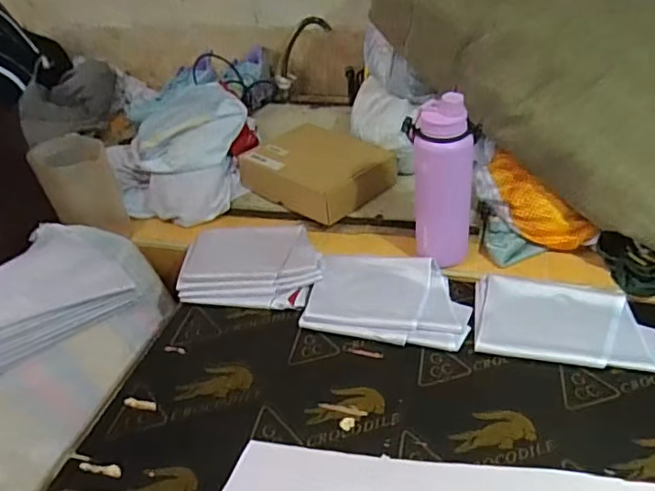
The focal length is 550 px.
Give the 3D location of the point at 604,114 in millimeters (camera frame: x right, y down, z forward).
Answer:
(417, -197, 815)

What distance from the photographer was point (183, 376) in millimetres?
829

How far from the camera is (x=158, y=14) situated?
1621 mm

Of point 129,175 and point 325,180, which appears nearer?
point 325,180

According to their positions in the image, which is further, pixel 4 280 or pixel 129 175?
pixel 129 175

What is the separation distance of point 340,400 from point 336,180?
1.386 ft

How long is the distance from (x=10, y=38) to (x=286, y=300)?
23.64 inches

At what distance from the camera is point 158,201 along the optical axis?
3.747ft

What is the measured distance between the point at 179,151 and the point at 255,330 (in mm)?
464

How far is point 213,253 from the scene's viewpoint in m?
0.988

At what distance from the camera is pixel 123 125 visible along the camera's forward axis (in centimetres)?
155.0

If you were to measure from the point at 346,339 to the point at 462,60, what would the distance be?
20.07 inches

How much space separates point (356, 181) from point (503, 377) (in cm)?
47.3

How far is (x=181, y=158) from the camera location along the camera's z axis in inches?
45.59

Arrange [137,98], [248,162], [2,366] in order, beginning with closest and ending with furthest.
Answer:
[2,366] → [248,162] → [137,98]

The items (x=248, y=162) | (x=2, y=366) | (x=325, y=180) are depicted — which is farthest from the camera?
(x=248, y=162)

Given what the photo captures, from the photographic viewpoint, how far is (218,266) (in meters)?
0.968

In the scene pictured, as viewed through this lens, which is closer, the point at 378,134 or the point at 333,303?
the point at 333,303

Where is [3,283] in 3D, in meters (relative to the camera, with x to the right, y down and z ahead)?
(-0.500, 0.059, 0.887)

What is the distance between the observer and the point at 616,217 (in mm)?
827

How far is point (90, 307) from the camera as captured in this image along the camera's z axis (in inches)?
36.08

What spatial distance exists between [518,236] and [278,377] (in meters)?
0.476

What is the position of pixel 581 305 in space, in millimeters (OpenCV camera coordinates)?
(396, 94, 846)
